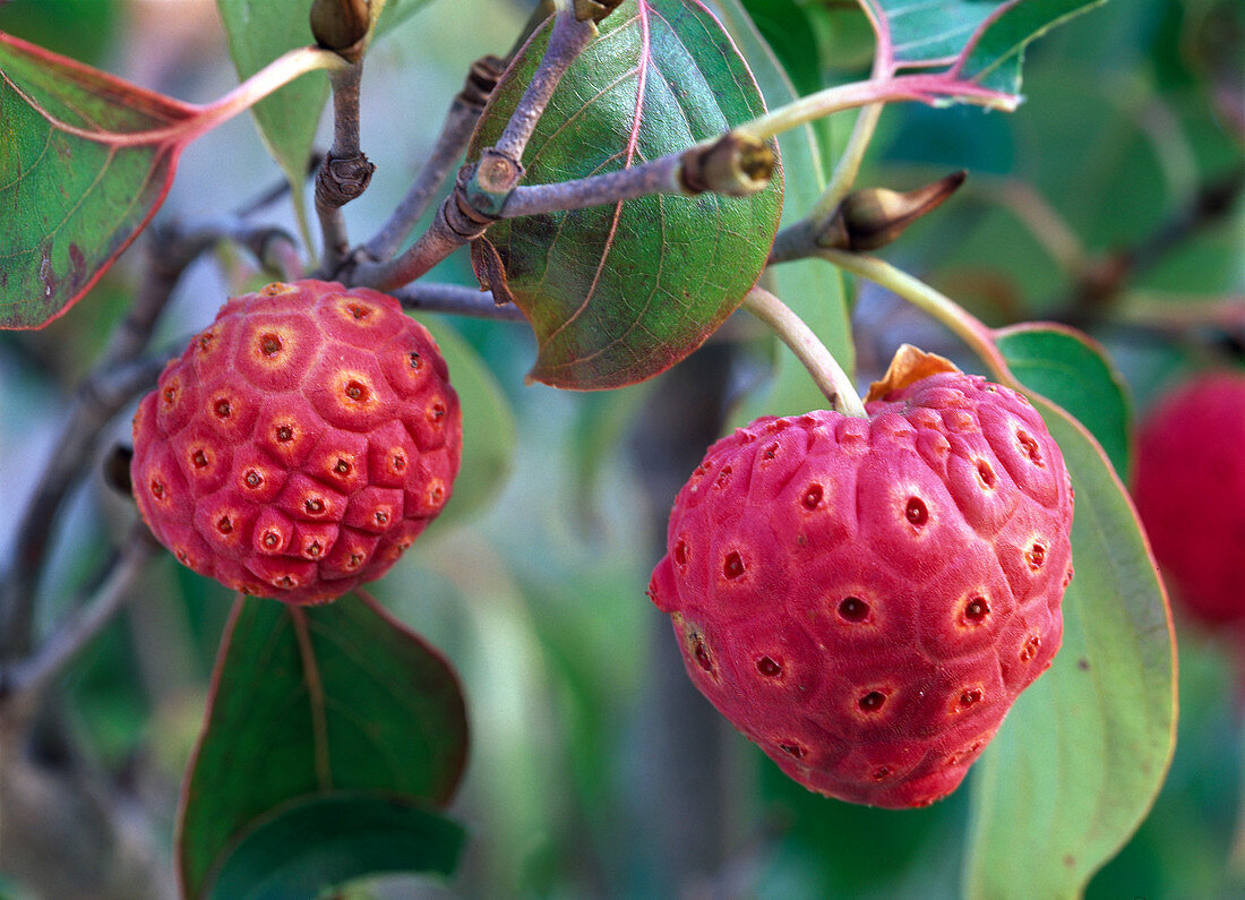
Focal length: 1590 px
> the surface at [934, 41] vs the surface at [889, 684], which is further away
The surface at [934, 41].
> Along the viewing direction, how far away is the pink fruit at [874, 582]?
9.0 centimeters.
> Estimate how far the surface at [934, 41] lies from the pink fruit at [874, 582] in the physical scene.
4.8 centimeters.
